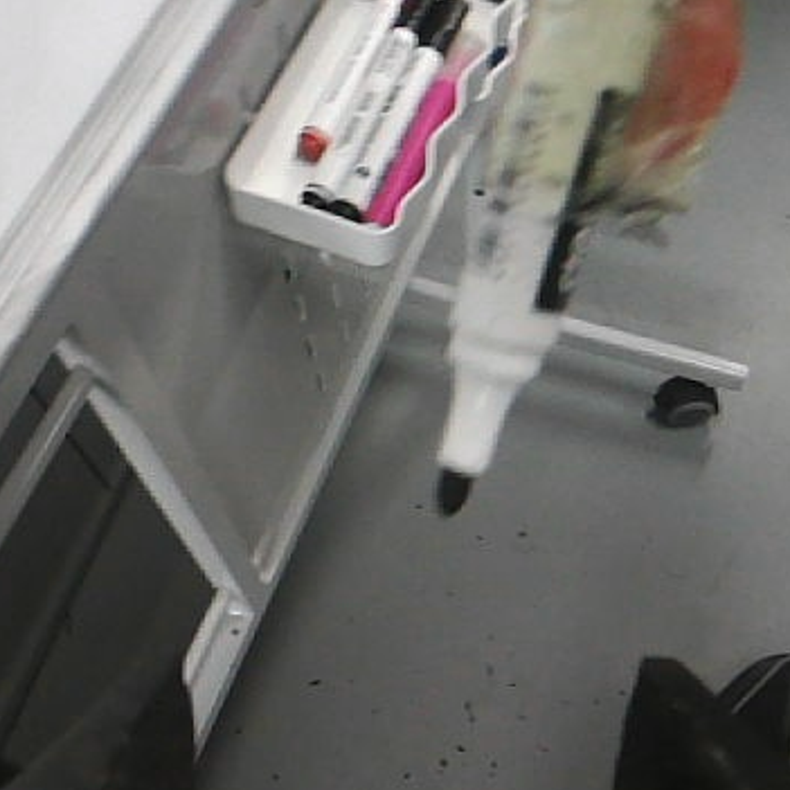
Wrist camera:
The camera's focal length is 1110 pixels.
Query: tell me up or down in the wrist image to point at the black-tipped marker at pixel [455, 487]
Format: JSON
Result: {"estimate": "up"}
